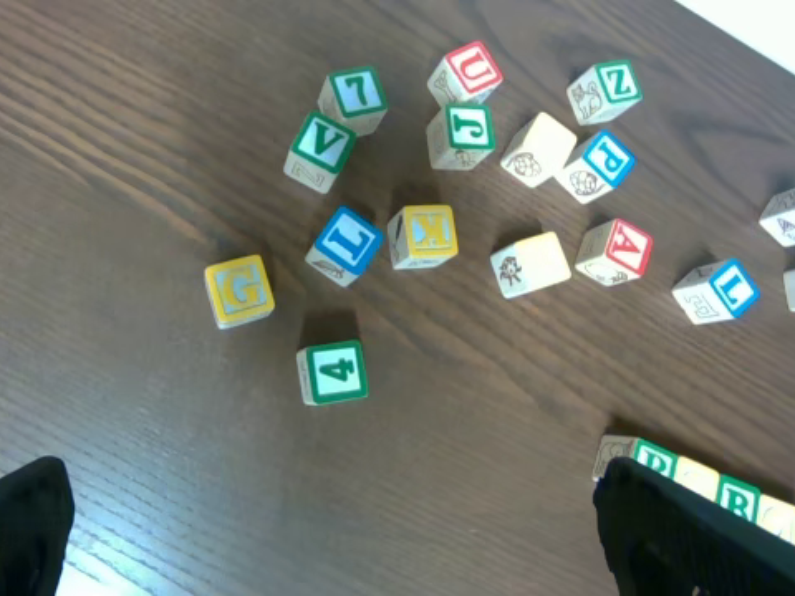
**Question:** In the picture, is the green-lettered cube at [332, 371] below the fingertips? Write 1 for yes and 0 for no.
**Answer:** 0

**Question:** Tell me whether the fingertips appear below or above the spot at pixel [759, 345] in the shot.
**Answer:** below

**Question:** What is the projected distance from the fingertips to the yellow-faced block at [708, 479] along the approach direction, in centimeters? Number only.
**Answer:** 16.6

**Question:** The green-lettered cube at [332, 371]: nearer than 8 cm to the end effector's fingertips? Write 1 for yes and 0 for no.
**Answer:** 0

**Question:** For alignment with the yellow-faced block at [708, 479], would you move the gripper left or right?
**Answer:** right

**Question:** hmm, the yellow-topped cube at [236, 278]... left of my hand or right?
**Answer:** left

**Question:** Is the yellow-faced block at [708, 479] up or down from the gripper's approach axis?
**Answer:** down

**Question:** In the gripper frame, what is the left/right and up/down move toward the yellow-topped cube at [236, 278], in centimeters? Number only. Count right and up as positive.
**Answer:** -4.9, -4.1

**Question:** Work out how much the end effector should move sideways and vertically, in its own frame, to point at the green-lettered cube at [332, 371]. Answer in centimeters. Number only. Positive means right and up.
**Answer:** 0.1, -8.5

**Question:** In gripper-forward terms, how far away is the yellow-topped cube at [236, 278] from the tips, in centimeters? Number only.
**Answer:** 18.3

